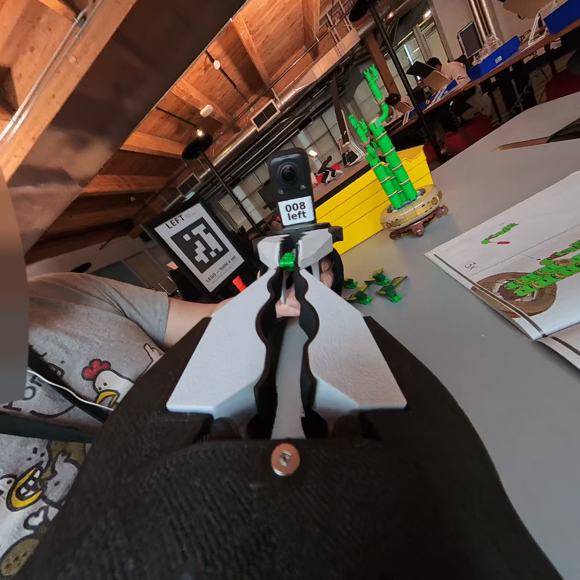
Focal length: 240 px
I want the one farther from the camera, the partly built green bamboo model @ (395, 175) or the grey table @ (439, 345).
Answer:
the partly built green bamboo model
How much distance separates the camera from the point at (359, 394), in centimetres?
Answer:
7 cm
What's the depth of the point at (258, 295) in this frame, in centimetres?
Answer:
11 cm
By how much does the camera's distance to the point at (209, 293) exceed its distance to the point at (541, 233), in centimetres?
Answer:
59 cm
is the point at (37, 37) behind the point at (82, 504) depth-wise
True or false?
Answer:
true
